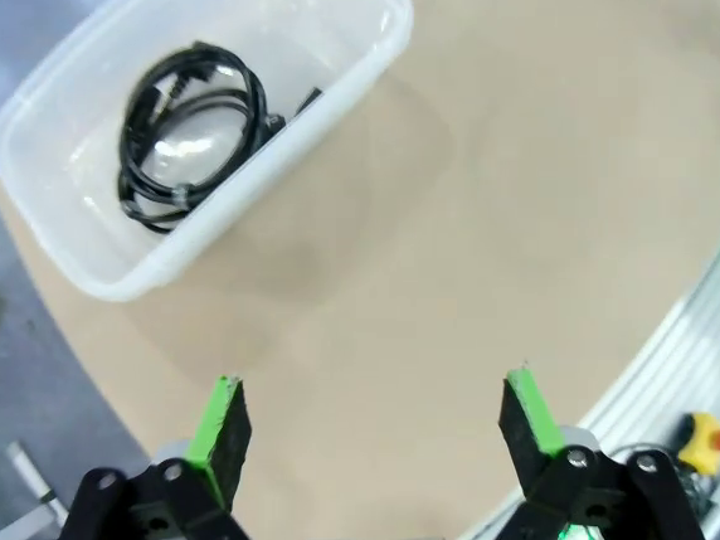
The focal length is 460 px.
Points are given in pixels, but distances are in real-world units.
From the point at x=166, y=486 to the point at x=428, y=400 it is thirty-three centimetres.
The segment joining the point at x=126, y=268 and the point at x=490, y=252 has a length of thirty-three centimetres.
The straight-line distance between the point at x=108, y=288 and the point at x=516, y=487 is thirty-nine centimetres.
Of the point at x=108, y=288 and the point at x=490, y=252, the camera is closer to the point at x=108, y=288.
